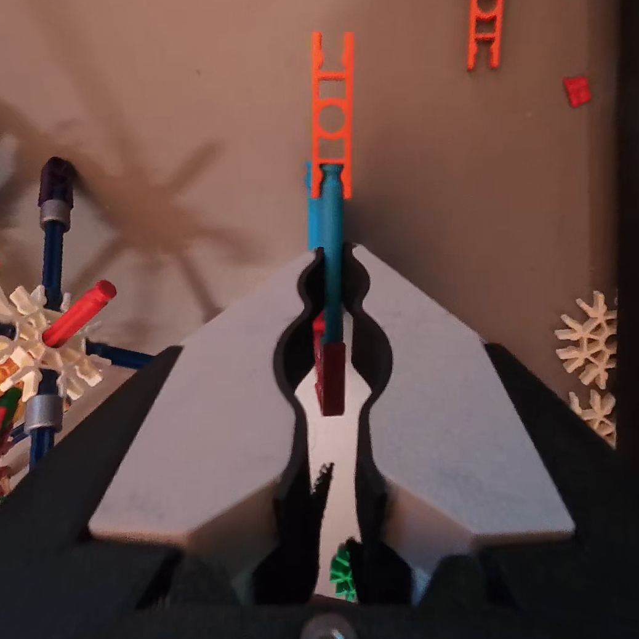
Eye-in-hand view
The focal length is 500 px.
In the real scene, point (x=444, y=452) and point (x=262, y=167) are separated by 14.0 cm, point to point.
Between point (x=304, y=179) and point (x=317, y=259), the greater distance from the camera belongs to point (x=304, y=179).
For point (x=262, y=167) versus point (x=540, y=80), the deeper object is point (x=262, y=167).
From the viewpoint of this photo, point (x=158, y=137) is 18.6 cm away.
